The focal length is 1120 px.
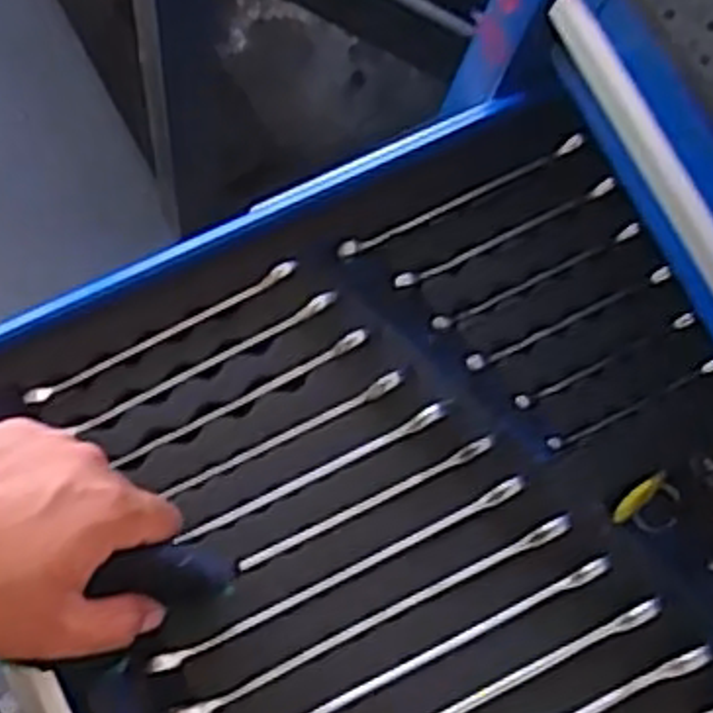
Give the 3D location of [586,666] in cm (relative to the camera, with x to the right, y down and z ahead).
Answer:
(10.9, 14.8, 53.9)

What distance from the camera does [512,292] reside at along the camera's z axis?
586 millimetres

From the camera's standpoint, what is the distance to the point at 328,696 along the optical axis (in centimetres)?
52.5

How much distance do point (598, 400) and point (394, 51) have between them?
0.98 metres

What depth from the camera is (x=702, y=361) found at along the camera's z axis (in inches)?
22.99

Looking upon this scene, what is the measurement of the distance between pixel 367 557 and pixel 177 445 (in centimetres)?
10.7

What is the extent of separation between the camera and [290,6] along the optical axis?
4.695 feet

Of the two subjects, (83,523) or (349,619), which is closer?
(83,523)

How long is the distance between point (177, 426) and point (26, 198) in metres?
1.12

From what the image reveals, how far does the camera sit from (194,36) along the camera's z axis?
3.875 ft

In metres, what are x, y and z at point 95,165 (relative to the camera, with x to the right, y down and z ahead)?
(-0.364, -0.265, 1.535)

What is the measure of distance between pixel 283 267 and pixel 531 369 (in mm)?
137

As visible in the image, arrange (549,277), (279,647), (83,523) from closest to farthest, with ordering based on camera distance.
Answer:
(83,523)
(279,647)
(549,277)

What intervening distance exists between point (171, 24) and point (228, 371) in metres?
0.69

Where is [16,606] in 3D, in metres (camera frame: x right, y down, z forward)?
(-0.137, 0.101, 0.440)

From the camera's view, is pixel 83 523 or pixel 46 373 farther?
pixel 46 373

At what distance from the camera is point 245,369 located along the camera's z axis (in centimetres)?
55.5

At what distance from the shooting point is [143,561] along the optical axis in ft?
1.57

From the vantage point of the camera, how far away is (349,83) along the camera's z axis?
1.45 m

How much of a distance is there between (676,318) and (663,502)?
0.10 metres

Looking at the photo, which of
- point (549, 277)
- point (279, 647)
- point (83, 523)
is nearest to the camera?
point (83, 523)

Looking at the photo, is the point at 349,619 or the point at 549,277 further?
the point at 549,277

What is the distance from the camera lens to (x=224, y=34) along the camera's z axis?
1447 mm
